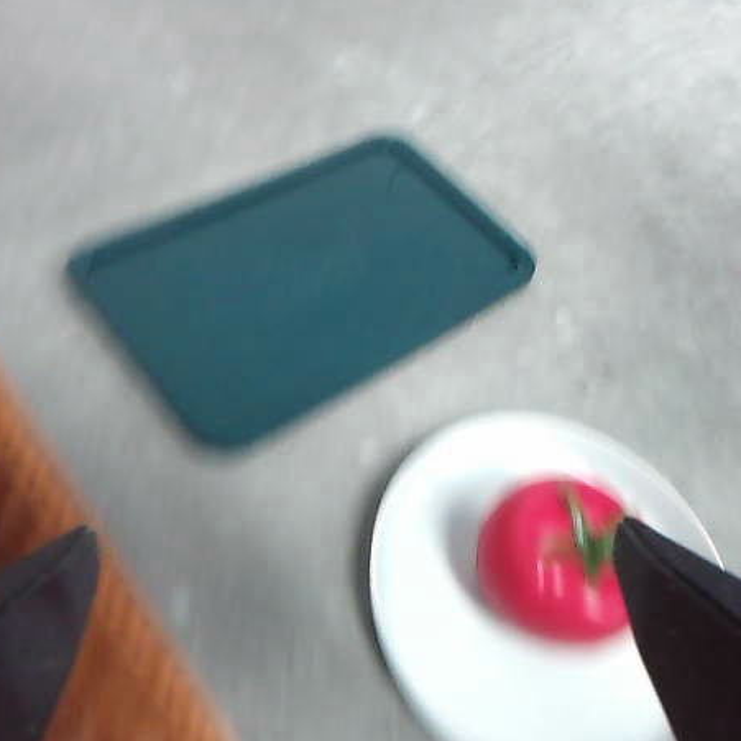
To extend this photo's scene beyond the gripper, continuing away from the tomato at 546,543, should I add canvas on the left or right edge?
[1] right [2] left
2
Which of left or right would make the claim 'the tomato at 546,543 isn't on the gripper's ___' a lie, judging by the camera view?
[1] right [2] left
1
